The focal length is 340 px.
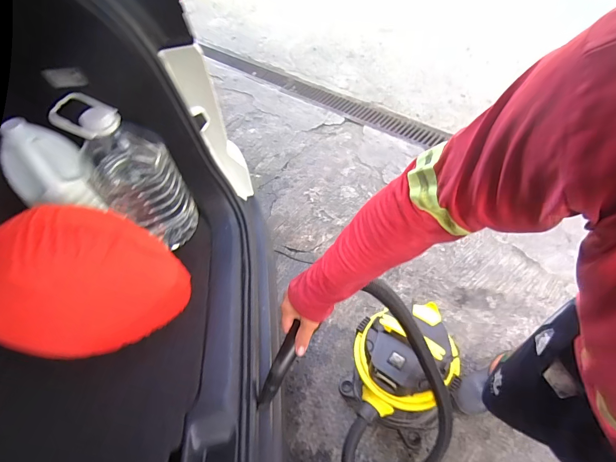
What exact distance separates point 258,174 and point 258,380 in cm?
137.0

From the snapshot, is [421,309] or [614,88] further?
[421,309]

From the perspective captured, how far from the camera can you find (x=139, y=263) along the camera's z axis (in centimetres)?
62.6

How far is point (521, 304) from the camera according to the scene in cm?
133.0

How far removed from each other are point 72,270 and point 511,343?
1349mm

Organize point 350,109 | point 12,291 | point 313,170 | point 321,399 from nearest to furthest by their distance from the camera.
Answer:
point 12,291 < point 321,399 < point 313,170 < point 350,109

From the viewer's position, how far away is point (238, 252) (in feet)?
2.651

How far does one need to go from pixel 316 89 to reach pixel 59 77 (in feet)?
6.064

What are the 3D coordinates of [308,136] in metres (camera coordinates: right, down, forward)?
(0.005, -0.563, 2.033)

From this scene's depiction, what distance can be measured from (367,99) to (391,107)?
16.9 cm

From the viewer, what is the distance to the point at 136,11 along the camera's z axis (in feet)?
1.912

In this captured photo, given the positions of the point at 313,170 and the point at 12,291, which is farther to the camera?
the point at 313,170

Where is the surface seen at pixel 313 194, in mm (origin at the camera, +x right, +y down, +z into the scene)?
(28, -186, 1764)

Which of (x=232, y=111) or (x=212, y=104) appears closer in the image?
(x=212, y=104)

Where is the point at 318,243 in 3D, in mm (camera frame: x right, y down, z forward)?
(48, 60, 1603)

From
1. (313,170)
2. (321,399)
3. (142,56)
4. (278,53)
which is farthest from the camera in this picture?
(278,53)

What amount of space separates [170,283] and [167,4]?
0.497 metres

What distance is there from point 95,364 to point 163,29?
0.613 m

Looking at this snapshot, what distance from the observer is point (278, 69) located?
2.479m

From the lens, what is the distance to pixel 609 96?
199 millimetres

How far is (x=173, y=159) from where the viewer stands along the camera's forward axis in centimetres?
75.4

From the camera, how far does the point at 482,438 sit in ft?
3.487

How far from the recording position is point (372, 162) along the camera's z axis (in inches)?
73.55
